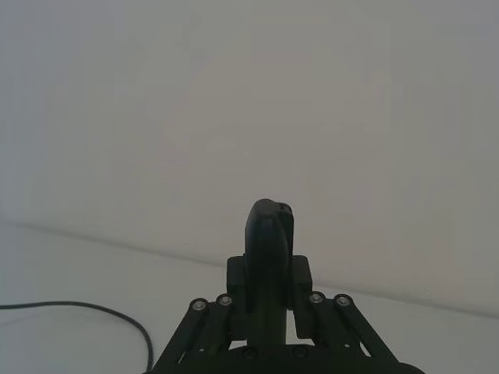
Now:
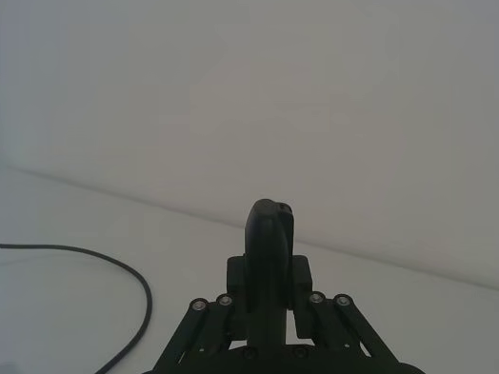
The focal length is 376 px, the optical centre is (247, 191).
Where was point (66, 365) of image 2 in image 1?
out of view
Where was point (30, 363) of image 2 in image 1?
out of view
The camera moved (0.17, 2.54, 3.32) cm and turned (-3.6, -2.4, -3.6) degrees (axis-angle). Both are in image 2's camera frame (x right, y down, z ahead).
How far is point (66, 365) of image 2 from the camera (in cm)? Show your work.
Match in image 1: out of view, so can't triangulate
Estimated depth ~ 24.6 cm
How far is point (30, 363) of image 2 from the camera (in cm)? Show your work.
Match in image 1: out of view, so can't triangulate
Estimated depth ~ 24.7 cm
